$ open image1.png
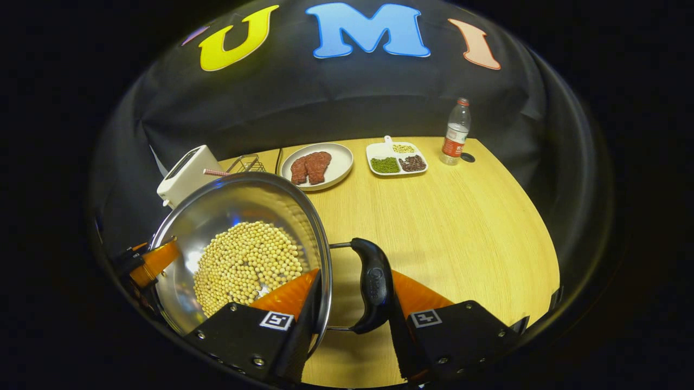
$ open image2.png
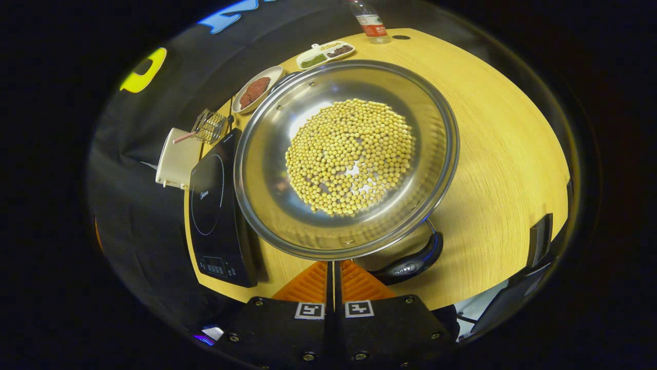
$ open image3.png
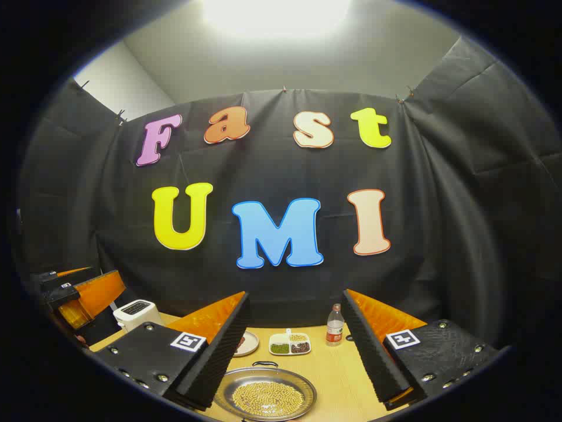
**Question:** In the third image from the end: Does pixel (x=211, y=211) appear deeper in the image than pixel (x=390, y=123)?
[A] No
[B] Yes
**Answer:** A

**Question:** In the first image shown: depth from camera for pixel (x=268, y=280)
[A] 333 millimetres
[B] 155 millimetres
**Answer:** B

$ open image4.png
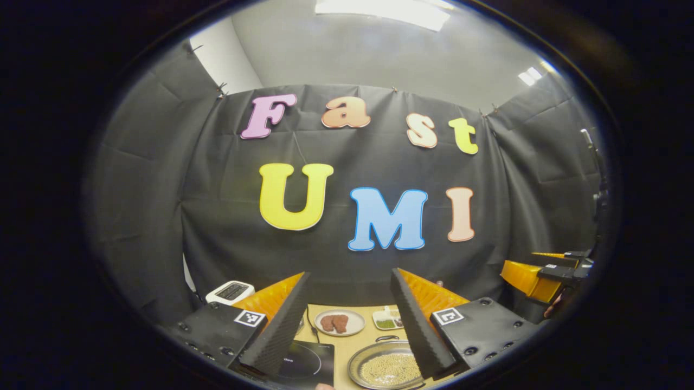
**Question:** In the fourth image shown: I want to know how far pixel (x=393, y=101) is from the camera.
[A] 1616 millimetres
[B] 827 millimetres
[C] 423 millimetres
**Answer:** B

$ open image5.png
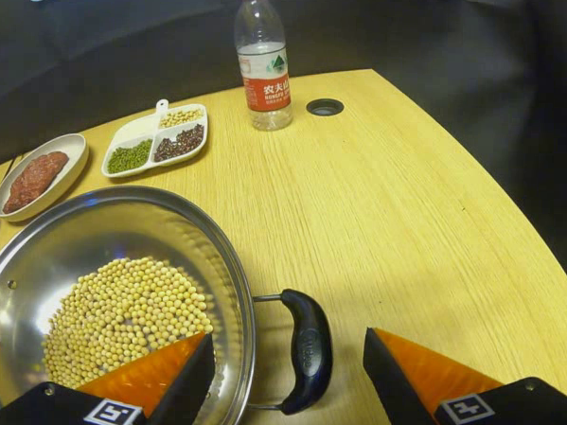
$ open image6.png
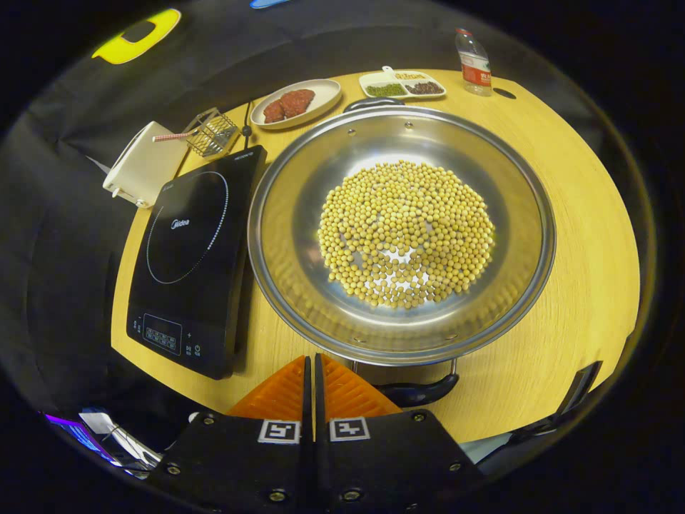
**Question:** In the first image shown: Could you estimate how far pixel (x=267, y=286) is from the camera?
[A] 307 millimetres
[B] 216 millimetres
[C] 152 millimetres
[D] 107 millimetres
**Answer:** C

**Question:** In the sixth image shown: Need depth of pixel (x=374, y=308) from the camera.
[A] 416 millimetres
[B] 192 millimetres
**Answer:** B

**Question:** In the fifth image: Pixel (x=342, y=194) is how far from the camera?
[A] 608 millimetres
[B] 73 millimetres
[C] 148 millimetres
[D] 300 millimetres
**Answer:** D

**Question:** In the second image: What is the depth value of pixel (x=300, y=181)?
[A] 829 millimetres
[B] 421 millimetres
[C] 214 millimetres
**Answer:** C

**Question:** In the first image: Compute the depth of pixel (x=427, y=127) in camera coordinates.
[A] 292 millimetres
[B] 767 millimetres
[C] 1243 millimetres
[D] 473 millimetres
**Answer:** D

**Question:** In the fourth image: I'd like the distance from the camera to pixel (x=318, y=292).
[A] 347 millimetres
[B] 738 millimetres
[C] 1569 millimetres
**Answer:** B

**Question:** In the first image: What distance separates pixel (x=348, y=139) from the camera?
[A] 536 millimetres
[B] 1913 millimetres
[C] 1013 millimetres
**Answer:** A

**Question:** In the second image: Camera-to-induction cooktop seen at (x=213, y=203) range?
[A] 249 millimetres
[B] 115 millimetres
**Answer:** A

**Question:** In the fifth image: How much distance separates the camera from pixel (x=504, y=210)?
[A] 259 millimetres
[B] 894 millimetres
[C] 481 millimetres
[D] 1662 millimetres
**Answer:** A

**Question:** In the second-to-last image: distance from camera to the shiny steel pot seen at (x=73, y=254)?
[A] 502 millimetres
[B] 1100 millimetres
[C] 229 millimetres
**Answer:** C

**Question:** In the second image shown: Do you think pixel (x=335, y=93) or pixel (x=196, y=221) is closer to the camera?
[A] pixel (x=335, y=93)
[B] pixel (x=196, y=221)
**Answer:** A

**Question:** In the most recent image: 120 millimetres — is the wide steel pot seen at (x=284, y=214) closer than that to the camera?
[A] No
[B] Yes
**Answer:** A

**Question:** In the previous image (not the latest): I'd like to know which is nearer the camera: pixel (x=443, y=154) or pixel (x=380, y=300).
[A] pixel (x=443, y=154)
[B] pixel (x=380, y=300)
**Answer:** B

